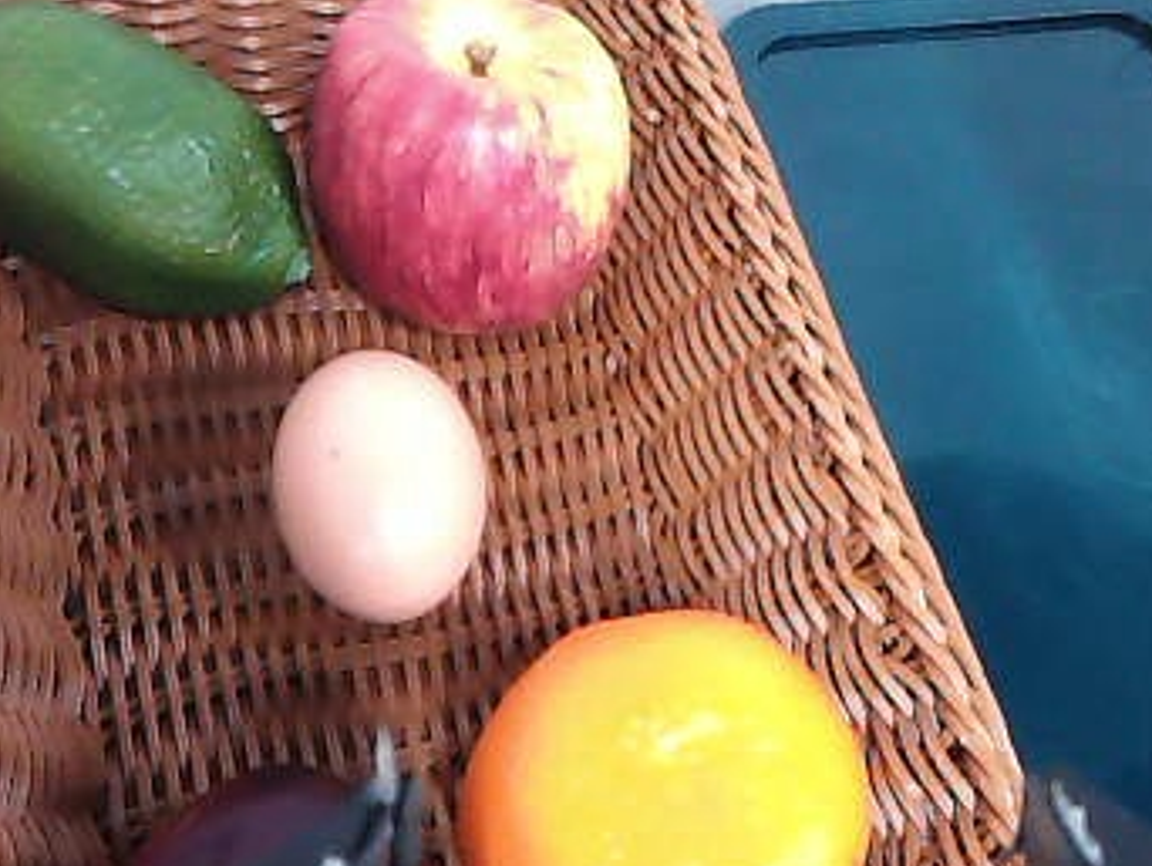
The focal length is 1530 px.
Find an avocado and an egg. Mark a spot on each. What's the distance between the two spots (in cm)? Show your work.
Avocado: at (89, 143), depth ~ 31.0 cm
Egg: at (378, 470), depth ~ 30.5 cm
Offset across the image ~ 8.9 cm
Depth offset = 31.0 - 30.5 = 0.5 cm
Straight-line distance = sqrt(offset across the image**2 + depth offset**2) = sqrt(8.9**2 + 0.5**2) = 8.9 cm
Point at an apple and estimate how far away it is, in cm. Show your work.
Position in the image: (469, 119)
Opposite edges: (311, 160), (628, 160)
Apparent size = 628 - 311 = 317 px
Real size ~ 6.8 cm
Distance from the camera = focal length * real size / apparent size = 1530 * 6.8 / 317 = 32.8 cm
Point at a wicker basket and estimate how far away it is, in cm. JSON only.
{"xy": [79, 631], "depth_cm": 31.7}
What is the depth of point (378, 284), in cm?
34.0
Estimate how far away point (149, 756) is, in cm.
31.0
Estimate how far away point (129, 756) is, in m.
0.309
